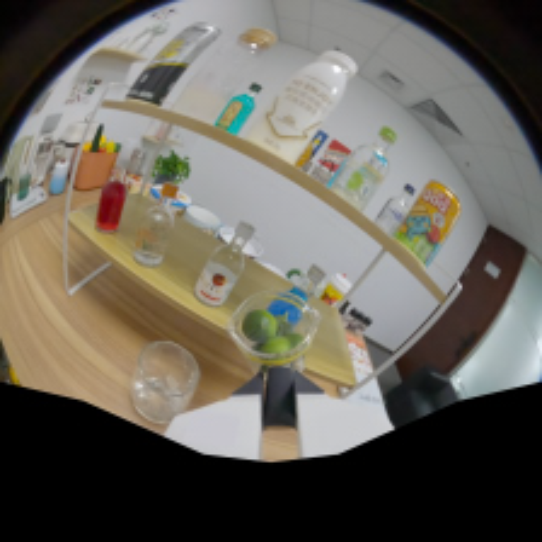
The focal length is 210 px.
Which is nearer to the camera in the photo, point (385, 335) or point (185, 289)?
point (185, 289)

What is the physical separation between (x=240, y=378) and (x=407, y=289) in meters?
2.458

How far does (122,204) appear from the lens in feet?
0.681

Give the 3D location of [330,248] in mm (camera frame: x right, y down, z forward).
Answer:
(587, -244, 2039)

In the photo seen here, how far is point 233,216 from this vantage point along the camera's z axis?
2005 millimetres

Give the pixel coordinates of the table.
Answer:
(73,303)

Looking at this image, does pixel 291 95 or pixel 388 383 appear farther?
pixel 388 383

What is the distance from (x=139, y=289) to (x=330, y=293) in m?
0.560

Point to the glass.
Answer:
(163, 378)

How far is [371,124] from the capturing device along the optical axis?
1.466 meters

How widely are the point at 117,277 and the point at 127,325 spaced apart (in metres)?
0.125

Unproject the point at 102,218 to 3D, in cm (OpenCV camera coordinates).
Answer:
(-21.3, -6.8, 19.7)

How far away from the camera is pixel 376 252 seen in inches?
79.11

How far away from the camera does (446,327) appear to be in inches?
75.06

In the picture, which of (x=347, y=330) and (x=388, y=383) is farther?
(x=388, y=383)

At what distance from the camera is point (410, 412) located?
1081mm

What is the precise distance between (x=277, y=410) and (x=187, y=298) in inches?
6.45

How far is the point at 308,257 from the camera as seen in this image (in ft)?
6.917

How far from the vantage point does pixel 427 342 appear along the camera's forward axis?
6.890 ft
